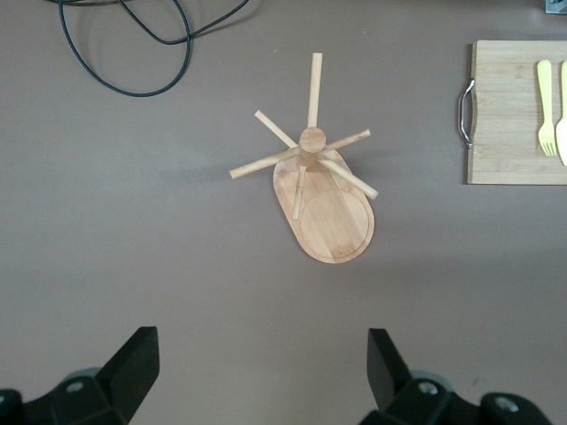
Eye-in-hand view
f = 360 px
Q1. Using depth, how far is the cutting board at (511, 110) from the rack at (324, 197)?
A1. 34.7 cm

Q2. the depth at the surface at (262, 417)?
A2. 64.3 cm

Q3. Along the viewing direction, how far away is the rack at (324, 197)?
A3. 61.0 cm

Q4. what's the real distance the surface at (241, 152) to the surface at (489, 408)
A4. 56.1 cm

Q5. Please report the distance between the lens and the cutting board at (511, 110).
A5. 59.3 cm

